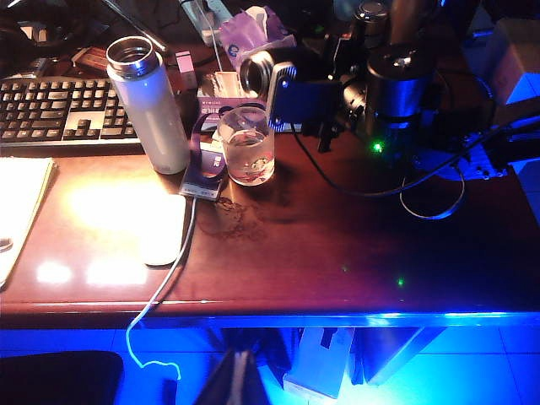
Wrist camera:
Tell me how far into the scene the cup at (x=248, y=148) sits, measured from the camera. 51.1 centimetres.
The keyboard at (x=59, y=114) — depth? 63.8 centimetres.
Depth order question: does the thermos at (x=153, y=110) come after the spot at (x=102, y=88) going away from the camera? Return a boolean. False
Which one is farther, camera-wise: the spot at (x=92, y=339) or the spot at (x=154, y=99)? The spot at (x=92, y=339).
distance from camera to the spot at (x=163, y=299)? 48.8 centimetres.
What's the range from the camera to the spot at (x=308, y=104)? 44.5 centimetres.
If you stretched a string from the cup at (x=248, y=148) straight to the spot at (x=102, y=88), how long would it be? 32.3 centimetres.
